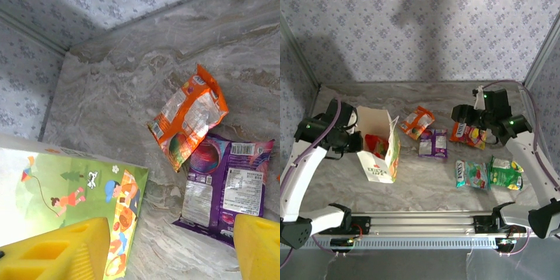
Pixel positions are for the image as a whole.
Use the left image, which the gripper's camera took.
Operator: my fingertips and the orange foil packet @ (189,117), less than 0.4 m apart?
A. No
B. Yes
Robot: B
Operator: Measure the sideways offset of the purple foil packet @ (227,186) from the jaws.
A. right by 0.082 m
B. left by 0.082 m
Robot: A
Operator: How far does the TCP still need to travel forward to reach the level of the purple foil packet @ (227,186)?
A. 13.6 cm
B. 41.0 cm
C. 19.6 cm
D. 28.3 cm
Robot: C
